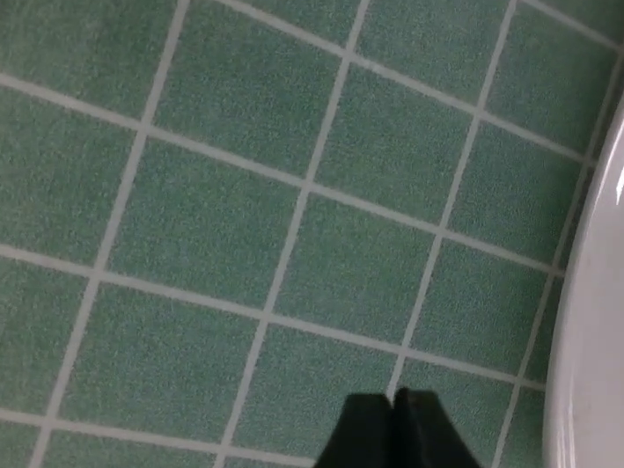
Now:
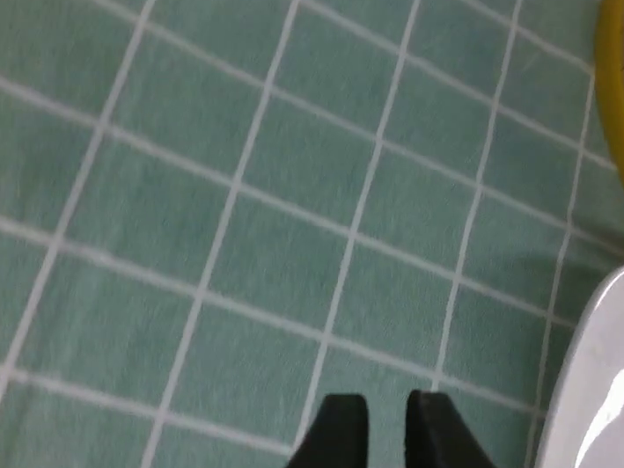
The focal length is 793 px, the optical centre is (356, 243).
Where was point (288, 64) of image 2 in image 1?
out of view
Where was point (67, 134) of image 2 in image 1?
out of view
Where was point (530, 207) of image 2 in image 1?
out of view
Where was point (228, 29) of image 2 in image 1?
out of view
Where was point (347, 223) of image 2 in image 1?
out of view
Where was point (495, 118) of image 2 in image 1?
out of view
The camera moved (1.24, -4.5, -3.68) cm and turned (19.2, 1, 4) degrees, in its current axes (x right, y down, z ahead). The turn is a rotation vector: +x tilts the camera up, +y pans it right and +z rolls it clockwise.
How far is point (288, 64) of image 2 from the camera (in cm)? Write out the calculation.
Same point in image 1: out of view, so can't triangulate
Depth by eye: about 30.0 cm
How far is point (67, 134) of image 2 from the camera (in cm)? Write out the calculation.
Same point in image 1: out of view, so can't triangulate
Depth by eye: about 25.6 cm
